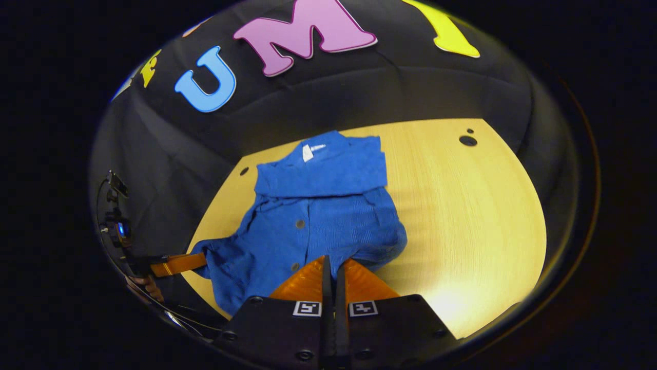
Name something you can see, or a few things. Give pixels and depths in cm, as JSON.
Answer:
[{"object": "jacket", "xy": [318, 220], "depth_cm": 32.3}, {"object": "table", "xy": [462, 216], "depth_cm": 22.0}]

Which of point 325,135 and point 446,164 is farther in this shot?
point 325,135

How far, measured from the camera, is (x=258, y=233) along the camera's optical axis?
0.351 meters

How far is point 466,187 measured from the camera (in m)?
0.249

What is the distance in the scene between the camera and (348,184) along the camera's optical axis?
0.345 m

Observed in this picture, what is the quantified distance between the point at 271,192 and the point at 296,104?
34.5cm

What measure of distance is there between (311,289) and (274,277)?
22.8cm

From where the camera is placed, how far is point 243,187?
1.864ft

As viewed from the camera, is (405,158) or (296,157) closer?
(405,158)

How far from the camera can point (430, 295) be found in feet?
0.526

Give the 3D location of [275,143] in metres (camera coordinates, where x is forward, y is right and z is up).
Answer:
(0.663, -0.234, 0.228)

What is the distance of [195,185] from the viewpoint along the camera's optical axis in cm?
72.9

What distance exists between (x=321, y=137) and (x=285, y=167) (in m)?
0.169

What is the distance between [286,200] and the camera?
37.3 centimetres

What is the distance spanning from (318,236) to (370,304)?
243 mm

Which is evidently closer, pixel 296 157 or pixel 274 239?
pixel 274 239

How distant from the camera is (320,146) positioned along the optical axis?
514 mm

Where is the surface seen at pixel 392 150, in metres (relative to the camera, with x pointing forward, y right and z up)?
(0.397, 0.164, 0.116)
